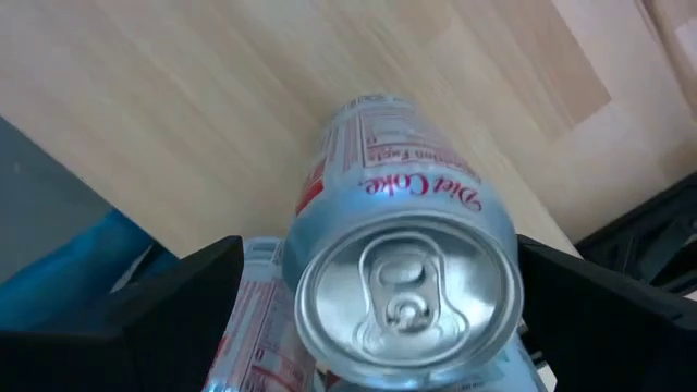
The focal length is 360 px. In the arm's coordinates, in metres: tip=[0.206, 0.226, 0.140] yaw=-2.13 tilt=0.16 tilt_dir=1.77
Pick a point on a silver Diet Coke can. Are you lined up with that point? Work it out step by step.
Silver Diet Coke can: at (403, 251)
Going straight down, the gripper lands at: (379, 256)
Error right in the image ≈ 0.006 m
Error up in the image ≈ 0.017 m
Image right, in the arm's axes = (cos(yaw), sin(yaw)) = (cos(-2.13), sin(-2.13)) = (-0.531, -0.848)
Image up, in the arm's axes = (-sin(yaw), cos(yaw)) = (0.848, -0.531)
Move = error right × image right + error up × image up = 0.006 × (-0.531, -0.848) + 0.017 × (0.848, -0.531) = (0.011, -0.014) m
New position = tip + move = (0.206, 0.226) + (0.011, -0.014) = (0.217, 0.212) m
Distance to move = √(0.011² + (-0.014)²) = 0.018 m
Lined up (within 0.02 m)? 0.018 < 0.02, so yes
